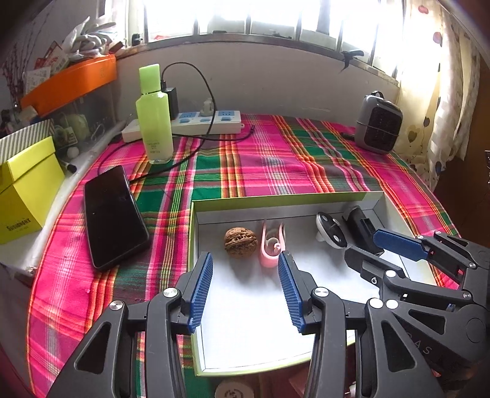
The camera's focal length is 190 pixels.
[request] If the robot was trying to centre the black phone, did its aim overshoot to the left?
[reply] no
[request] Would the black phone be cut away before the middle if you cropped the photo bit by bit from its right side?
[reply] no
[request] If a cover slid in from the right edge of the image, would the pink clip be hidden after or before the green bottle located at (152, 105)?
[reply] before
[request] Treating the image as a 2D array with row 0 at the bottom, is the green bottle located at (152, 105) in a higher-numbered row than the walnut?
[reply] yes
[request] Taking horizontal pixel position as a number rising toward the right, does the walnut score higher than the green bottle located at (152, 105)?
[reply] yes
